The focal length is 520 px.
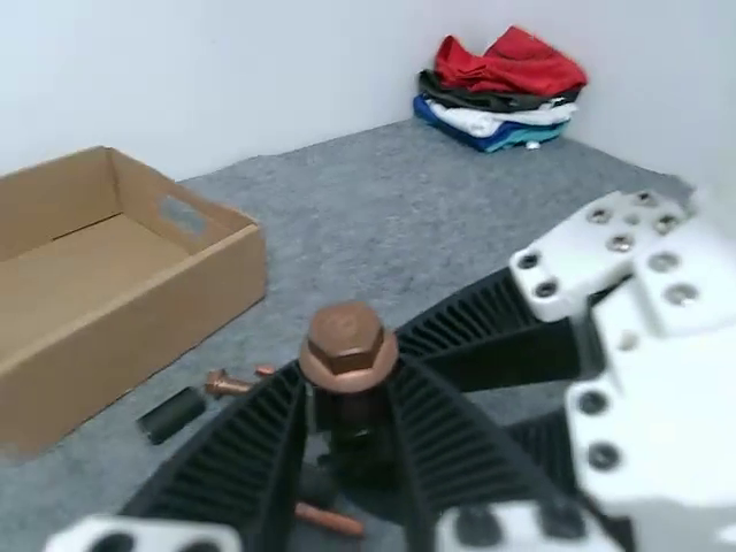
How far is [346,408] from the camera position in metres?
0.117

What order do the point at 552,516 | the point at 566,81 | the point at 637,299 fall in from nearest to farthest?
the point at 552,516 → the point at 637,299 → the point at 566,81

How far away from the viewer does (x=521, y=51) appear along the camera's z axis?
0.745 metres

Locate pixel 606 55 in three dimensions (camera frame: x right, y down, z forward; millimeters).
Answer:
(311, -285, 676)

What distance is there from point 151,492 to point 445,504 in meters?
0.046

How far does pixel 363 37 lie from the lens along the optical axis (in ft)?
2.053

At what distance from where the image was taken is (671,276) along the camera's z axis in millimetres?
104

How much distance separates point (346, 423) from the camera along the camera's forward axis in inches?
4.68

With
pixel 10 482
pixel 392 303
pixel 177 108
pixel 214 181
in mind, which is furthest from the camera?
pixel 214 181

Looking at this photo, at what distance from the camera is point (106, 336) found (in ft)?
0.942

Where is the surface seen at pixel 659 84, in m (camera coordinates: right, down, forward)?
(0.359, -0.235, 0.638)

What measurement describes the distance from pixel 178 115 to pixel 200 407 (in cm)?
32.6

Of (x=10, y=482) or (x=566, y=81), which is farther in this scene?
(x=566, y=81)

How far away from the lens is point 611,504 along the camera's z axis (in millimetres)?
89

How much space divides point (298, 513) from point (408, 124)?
22.39 inches

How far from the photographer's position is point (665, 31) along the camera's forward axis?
611mm

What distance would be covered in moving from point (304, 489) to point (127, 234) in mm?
291

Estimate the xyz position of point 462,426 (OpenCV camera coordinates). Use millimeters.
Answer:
(18, 28, 97)

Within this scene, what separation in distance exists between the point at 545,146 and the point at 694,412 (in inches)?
26.12

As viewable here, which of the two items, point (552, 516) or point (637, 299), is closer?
point (552, 516)

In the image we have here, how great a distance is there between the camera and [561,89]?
0.696 meters

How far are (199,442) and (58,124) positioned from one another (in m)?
0.451

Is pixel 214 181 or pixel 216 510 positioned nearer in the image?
pixel 216 510
